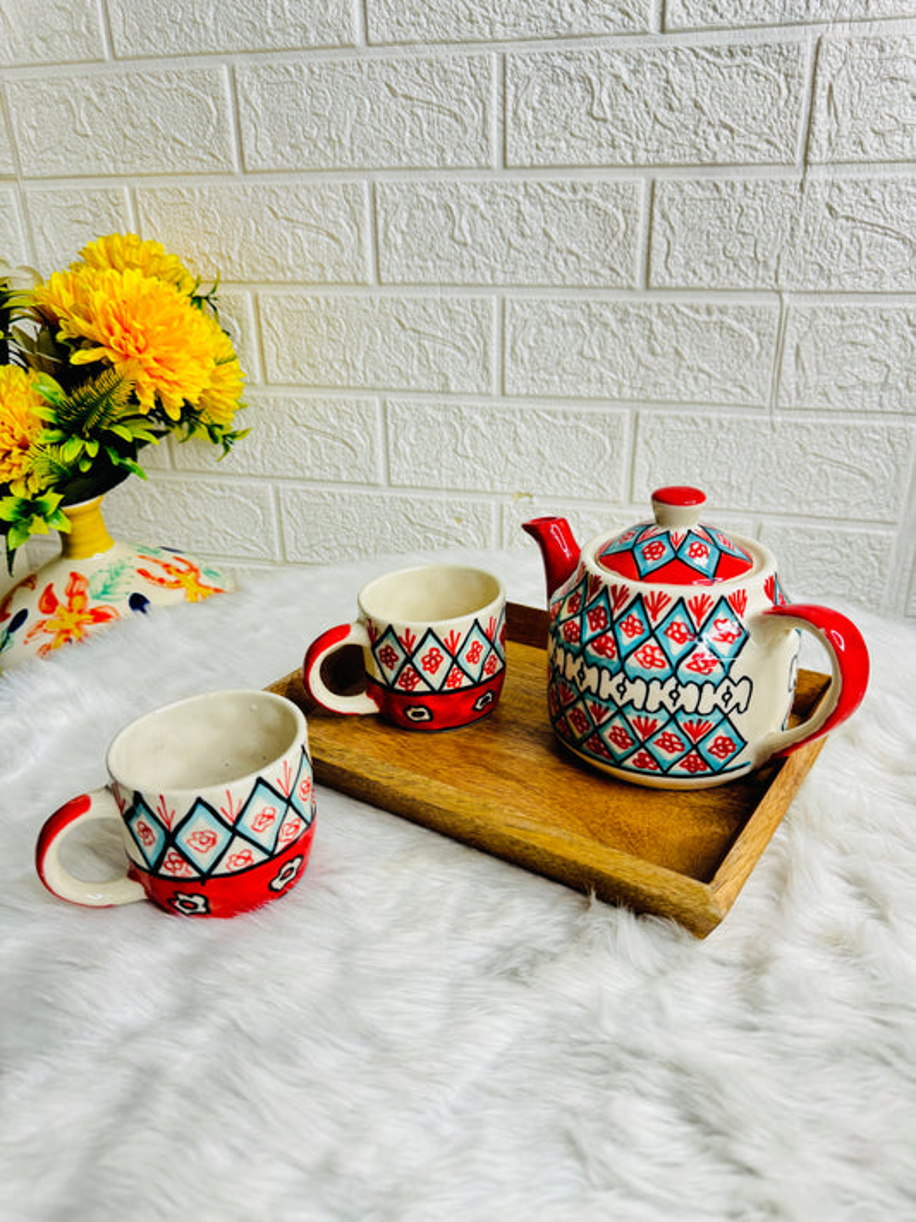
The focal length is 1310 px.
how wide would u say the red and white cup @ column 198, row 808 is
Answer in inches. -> 5.0 in
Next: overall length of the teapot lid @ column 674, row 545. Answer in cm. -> 7.0 cm
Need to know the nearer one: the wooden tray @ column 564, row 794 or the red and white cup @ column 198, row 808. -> the red and white cup
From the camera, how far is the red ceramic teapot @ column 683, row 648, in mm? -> 590 mm
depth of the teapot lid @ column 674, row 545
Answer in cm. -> 60.9 cm
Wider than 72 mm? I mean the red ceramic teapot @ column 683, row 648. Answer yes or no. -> yes
